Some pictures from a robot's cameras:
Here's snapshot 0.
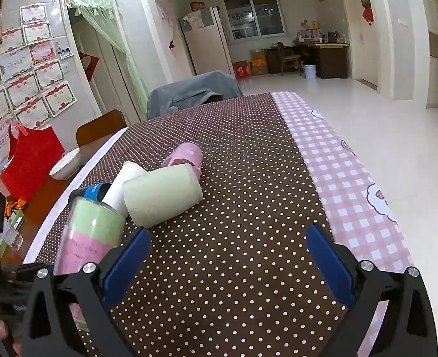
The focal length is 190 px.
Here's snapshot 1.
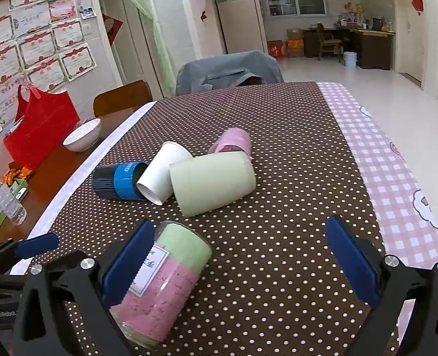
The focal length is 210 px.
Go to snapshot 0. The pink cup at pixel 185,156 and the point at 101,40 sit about 248.5 cm from each other.
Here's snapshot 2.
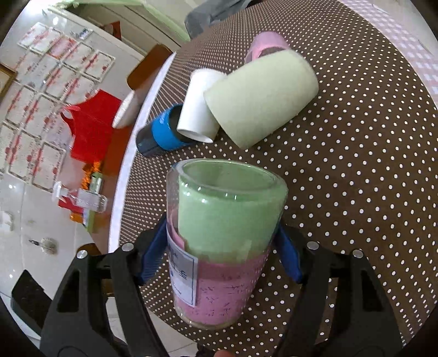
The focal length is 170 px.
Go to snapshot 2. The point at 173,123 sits 22.5 cm from the camera.
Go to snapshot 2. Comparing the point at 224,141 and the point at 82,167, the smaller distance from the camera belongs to the point at 224,141.
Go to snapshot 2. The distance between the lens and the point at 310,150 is 14.9 cm.
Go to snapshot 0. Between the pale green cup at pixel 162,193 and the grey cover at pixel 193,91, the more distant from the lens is the grey cover.
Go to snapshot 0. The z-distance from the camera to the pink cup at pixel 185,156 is 30.9 cm.
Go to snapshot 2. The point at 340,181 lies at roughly 12.2 cm from the camera.
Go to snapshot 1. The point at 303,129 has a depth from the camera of 40.1 cm.
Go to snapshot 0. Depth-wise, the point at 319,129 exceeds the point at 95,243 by 22.1 cm.
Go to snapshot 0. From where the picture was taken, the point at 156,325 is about 16.3 cm away.
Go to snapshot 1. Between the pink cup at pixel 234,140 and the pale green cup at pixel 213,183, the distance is 9.3 cm.
